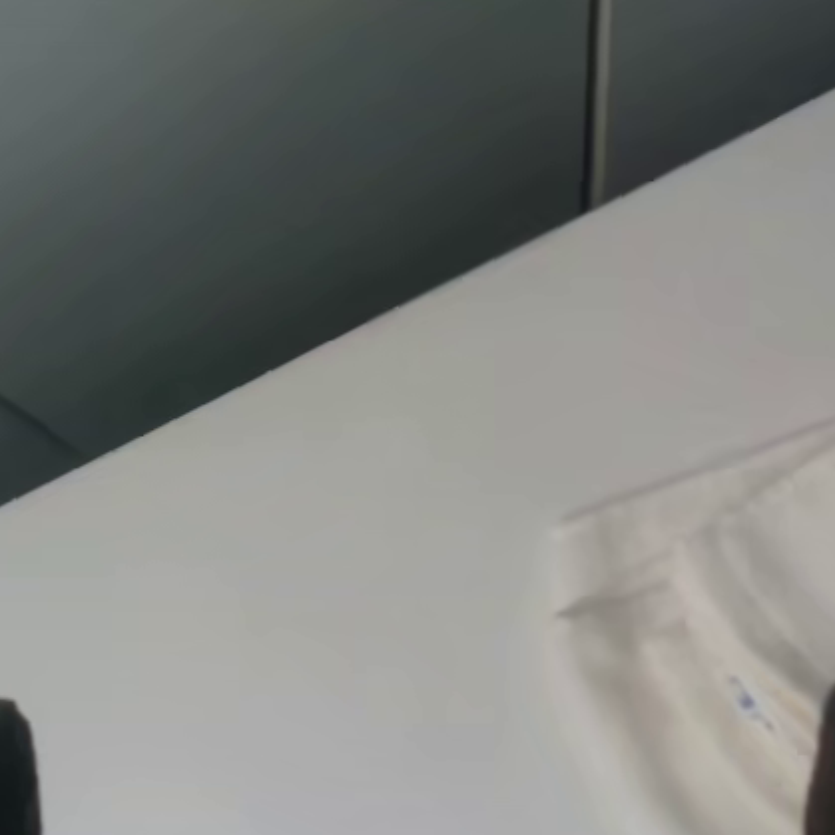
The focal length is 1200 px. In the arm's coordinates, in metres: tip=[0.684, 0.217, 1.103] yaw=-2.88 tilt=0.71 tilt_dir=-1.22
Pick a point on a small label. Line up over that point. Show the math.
Small label: at (746, 706)
Where the gripper would land: (457, 798)
Gap right in the image: about 0.108 m
Gap up in the image: about 0.031 m
Image right, in the arm's axes = (cos(yaw), sin(yaw)) = (cos(-2.88), sin(-2.88)) = (-0.966, -0.259)
Image up, in the arm's axes = (-sin(yaw), cos(yaw)) = (0.259, -0.966)
Move = gap right * image right + gap up * image up = 0.108 * (-0.966, -0.259) + 0.031 * (0.259, -0.966) = (-0.096, -0.058) m
Target = tip + move = (0.684, 0.217) + (-0.096, -0.058) = (0.588, 0.159) m
Distance to move = sqrt((-0.096)^2 + (-0.058)^2) = 0.112 m
Lined up before the move (within 0.02 m)? 0.112 >= 0.02, so no
